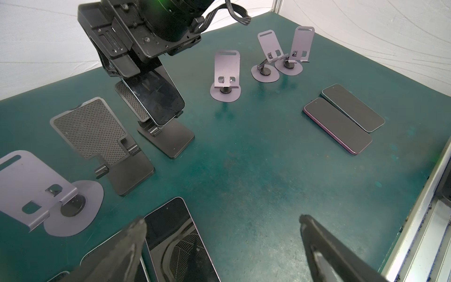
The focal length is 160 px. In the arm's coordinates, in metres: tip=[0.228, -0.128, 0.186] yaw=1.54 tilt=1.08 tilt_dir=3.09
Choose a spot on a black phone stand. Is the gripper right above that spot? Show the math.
Black phone stand: at (168, 139)
Where the gripper would land: (217, 244)
Offset right in the image ≈ -0.104 m
Offset up in the image ≈ 0.175 m
Image right, in the arm's axes = (cos(yaw), sin(yaw)) = (cos(1.54), sin(1.54)) = (0.031, 1.000)
Image up, in the arm's axes = (-sin(yaw), cos(yaw)) = (-1.000, 0.031)
Move = offset right × image right + offset up × image up = -0.104 × (0.031, 1.000) + 0.175 × (-1.000, 0.031) = (-0.178, -0.099) m
New position = tip + move = (0.228, -0.128) + (-0.178, -0.099) = (0.050, -0.227) m
Length of the move = √((-0.178)² + (-0.099)²) = 0.204 m
Lined up (within 0.02 m)? 0.204 ≥ 0.02, so no
